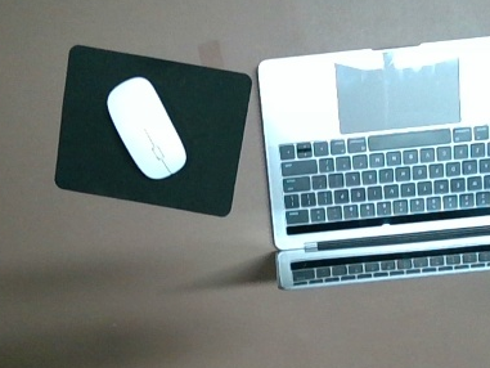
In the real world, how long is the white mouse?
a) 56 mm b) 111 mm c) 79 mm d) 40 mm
b) 111 mm
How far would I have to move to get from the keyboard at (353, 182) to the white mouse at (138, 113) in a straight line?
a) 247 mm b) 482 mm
a) 247 mm
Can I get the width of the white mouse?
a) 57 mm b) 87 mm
a) 57 mm
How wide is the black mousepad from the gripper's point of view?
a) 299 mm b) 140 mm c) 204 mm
c) 204 mm
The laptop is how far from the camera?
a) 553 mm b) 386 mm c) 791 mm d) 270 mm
a) 553 mm
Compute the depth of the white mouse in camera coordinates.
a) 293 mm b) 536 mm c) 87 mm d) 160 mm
b) 536 mm
